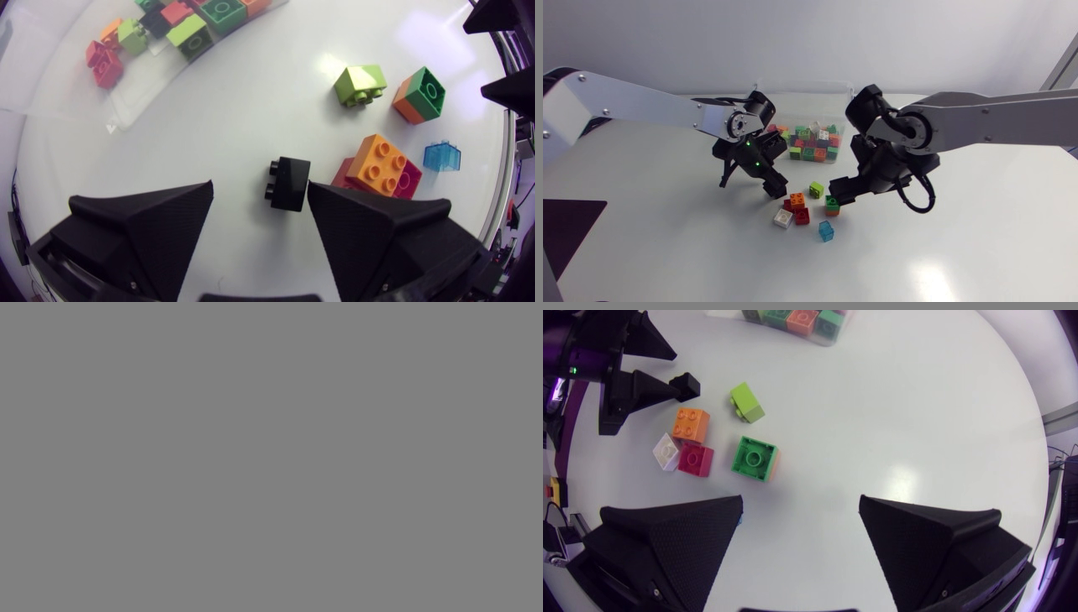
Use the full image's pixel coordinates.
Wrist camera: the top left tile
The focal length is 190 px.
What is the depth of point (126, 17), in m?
0.158
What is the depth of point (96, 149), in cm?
15.4
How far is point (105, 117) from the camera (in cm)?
15.9
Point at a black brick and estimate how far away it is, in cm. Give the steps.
Pixel: (287, 182)
Opposite edges: (282, 208), (291, 157)
Apparent size = sqrt((291 - 282)^2 + (208 - 157)^2) = 52 px
Physical size ≈ 3.0 cm
Depth = focal length * physical size / apparent size = 190 * 3.0 / 52 = 11.0 cm
